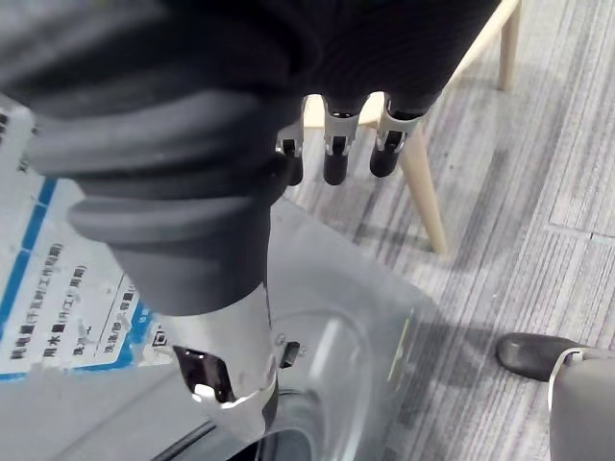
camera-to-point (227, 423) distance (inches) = 2.9
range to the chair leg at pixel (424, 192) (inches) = 13.0
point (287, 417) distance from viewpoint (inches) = 8.0
